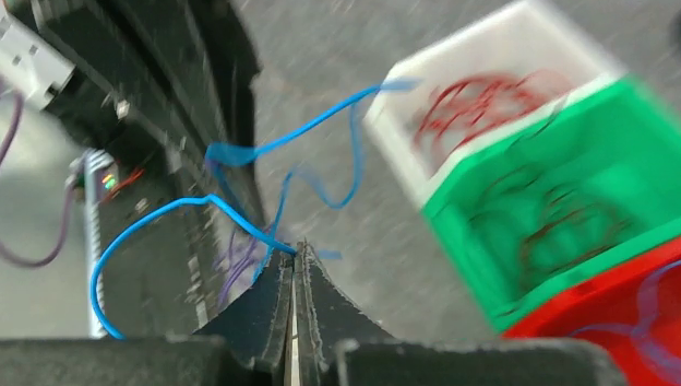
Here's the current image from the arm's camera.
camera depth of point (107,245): 51.8 cm
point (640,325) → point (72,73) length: 53.7 cm
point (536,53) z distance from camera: 46.7 cm
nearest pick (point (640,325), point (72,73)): point (640,325)
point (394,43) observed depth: 56.9 cm
